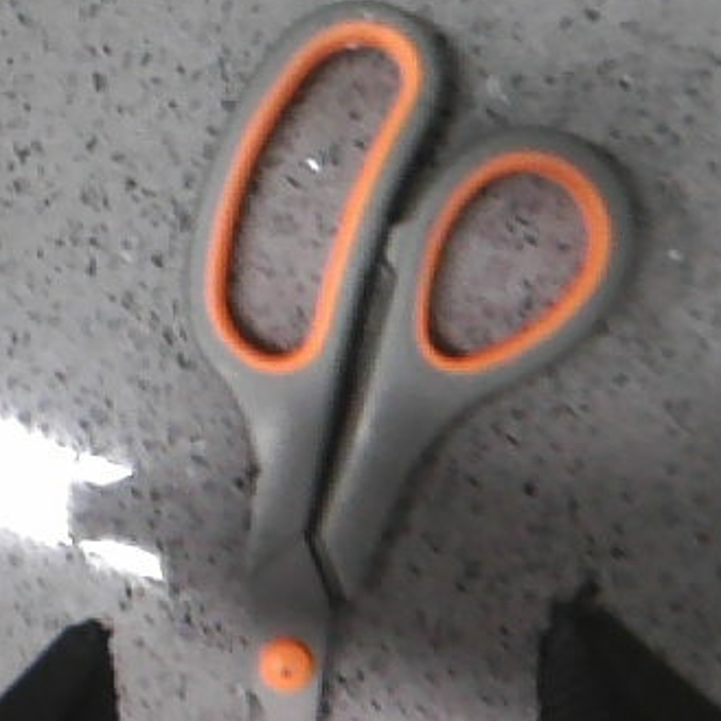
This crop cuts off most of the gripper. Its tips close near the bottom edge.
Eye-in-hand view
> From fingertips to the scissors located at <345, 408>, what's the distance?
8.8 centimetres
